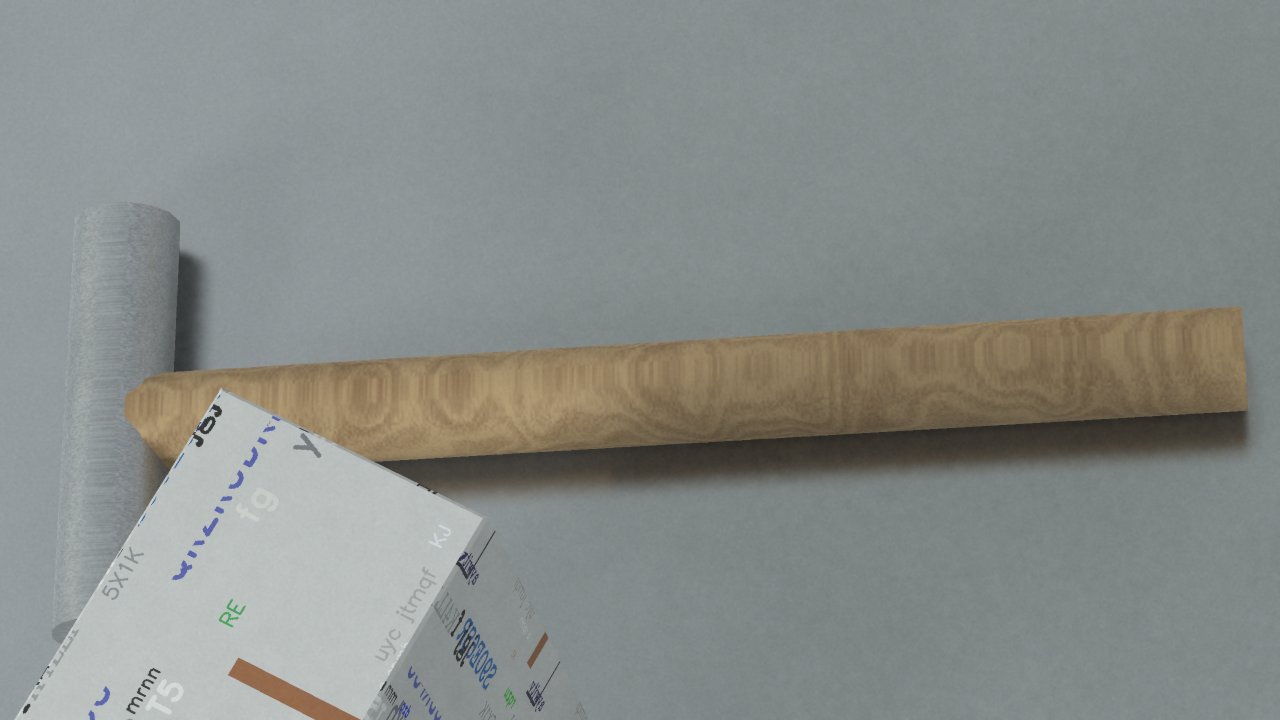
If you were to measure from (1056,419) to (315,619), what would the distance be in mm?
226

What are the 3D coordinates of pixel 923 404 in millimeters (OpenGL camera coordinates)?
(68, -11, -1042)

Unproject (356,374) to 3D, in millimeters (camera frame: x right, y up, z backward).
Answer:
(-69, -4, -1063)

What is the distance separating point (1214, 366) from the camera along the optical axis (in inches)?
40.60

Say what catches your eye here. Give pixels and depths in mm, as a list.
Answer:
- hammer [575,387]: 1052 mm

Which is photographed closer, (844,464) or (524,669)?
(524,669)

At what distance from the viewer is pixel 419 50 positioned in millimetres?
1125

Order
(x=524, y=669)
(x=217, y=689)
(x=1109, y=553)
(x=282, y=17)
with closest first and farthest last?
(x=217, y=689) → (x=524, y=669) → (x=1109, y=553) → (x=282, y=17)

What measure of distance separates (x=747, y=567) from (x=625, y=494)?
3.6 centimetres

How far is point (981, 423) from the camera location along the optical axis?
3.438 feet

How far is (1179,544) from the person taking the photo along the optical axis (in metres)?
1.040

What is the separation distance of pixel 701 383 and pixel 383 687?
182 mm

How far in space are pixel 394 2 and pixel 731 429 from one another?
160mm

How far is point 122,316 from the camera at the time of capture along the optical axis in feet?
3.534

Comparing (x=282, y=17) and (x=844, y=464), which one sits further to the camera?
(x=282, y=17)

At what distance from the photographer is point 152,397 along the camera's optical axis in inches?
42.05

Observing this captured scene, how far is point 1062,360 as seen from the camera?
1.036 meters

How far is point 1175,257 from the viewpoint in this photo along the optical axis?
3.510 ft
